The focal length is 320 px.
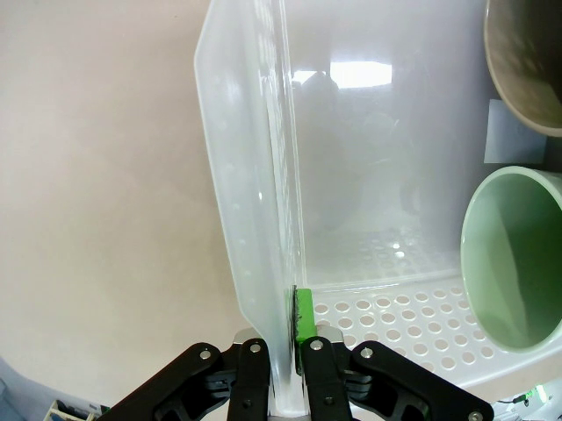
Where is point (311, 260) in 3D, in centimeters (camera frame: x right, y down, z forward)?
(2.0, 3.0, 20.3)

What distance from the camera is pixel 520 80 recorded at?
0.455ft

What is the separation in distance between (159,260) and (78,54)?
135mm

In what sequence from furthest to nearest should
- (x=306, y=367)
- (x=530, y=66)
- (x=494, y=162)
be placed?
(x=494, y=162)
(x=530, y=66)
(x=306, y=367)

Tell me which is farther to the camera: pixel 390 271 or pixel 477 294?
pixel 390 271

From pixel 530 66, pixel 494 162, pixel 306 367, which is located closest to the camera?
pixel 306 367

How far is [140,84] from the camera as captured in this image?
0.144 m

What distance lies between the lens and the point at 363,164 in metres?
0.179

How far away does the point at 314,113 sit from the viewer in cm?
16.7

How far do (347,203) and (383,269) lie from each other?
52 millimetres

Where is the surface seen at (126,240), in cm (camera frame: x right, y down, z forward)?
(-9.8, 1.6, 18.7)

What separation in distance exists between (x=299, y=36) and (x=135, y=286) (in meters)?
0.189

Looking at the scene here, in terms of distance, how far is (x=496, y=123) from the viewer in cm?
16.4

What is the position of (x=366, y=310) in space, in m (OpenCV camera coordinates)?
(0.054, 0.060, 0.188)

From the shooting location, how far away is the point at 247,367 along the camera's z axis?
0.092 metres

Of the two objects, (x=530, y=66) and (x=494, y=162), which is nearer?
(x=530, y=66)

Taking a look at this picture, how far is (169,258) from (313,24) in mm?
160

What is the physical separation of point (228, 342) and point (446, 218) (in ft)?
0.580

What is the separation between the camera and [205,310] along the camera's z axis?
0.207 meters

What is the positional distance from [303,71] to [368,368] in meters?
0.143

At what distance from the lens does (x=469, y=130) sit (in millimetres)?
167

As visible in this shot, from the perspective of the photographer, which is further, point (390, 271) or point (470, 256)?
point (390, 271)

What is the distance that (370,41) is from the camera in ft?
0.486
